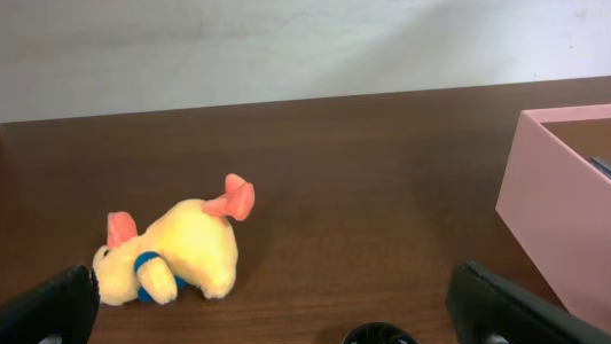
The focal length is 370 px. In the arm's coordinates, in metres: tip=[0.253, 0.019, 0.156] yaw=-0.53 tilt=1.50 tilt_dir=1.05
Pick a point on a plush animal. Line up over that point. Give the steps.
Plush animal: pixel (183, 253)
Going straight down, the gripper lands: below the image
Gap right in the image ≈ -0.084 m
Gap up in the image ≈ 0.143 m
Image right, in the arm's axes = (cos(yaw), sin(yaw)) = (cos(-0.53), sin(-0.53)) = (0.863, -0.506)
Image up, in the arm's axes = (-sin(yaw), cos(yaw)) = (0.506, 0.863)
Move = gap right × image right + gap up × image up = -0.084 × (0.863, -0.506) + 0.143 × (0.506, 0.863) = (0.000, 0.166) m
Goal = tip + move = (0.253, 0.019) + (0.000, 0.166) = (0.253, 0.185) m
Length of the move = √(0.000² + 0.166²) = 0.166 m
Already lined up (within 0.02 m)? 0.166 ≥ 0.02, so no
